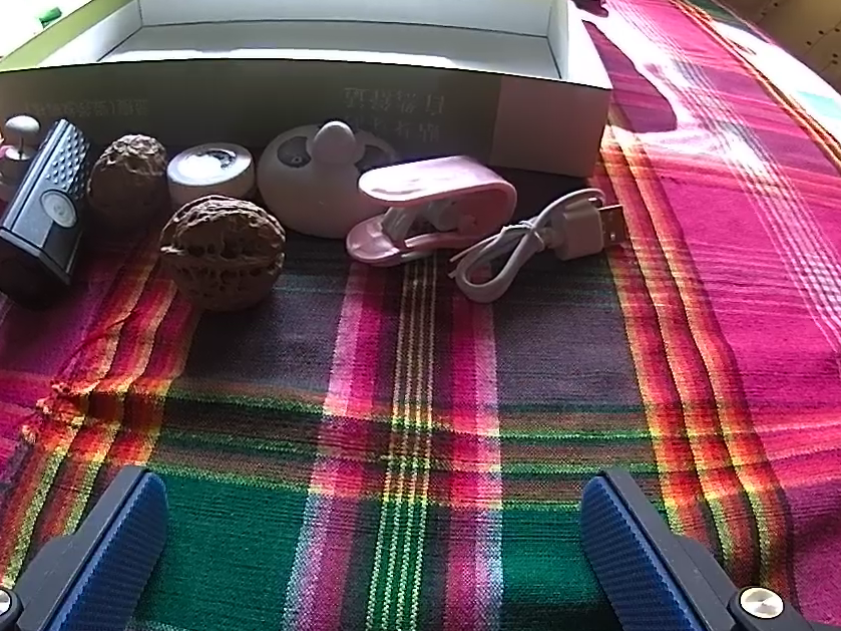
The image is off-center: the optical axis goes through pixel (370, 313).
Tell me the x, y and z of the pink clip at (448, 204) as seen from the camera, in cm, with x right, y down, z forward. (2.2, -3.0, 16.7)
